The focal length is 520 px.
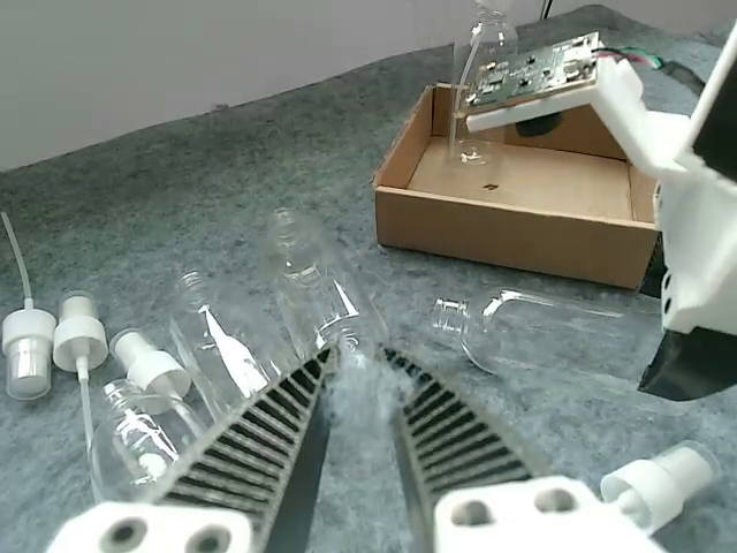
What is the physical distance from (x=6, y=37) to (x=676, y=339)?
431 mm

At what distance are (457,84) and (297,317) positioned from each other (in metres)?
0.196

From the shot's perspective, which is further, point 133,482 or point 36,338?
point 36,338

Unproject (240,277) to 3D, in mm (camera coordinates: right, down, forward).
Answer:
(-74, 0, 300)

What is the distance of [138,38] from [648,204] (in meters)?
0.378

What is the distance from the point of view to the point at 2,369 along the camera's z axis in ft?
0.835

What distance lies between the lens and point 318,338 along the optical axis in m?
0.264

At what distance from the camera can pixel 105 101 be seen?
0.410 m

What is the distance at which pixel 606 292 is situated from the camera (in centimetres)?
28.4

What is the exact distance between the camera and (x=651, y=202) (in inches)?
11.79

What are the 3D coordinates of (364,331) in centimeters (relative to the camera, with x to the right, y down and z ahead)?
(-0.2, 2.8, 26.8)

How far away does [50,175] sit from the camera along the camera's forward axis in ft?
1.267

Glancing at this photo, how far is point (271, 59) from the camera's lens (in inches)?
18.40

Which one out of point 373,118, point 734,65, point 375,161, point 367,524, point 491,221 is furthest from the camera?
point 373,118

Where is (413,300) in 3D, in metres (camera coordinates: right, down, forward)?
(0.025, 0.013, 0.283)

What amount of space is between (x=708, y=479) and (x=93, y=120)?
45.3 centimetres

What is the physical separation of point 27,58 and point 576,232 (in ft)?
1.258

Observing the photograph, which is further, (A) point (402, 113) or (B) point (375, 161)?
(A) point (402, 113)

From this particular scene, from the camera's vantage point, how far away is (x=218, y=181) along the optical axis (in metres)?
0.376

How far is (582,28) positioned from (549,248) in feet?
1.461

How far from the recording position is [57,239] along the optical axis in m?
0.330

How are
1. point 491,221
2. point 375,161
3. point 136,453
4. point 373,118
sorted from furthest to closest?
point 373,118 > point 375,161 > point 491,221 > point 136,453
